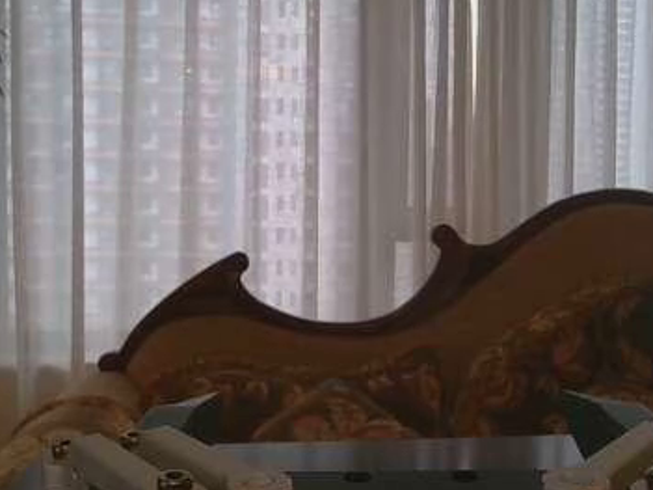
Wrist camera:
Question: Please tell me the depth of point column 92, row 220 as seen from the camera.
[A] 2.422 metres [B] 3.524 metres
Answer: [A]

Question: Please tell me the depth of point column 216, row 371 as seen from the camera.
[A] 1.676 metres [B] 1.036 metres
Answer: [A]

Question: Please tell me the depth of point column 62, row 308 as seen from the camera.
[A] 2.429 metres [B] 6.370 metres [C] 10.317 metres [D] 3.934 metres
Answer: [A]

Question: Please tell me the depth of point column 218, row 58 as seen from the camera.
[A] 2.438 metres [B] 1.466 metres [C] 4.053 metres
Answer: [A]

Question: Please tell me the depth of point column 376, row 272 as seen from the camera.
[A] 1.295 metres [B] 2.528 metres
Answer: [B]

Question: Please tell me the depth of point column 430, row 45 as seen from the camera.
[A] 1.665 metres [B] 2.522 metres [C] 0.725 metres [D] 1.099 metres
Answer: [B]

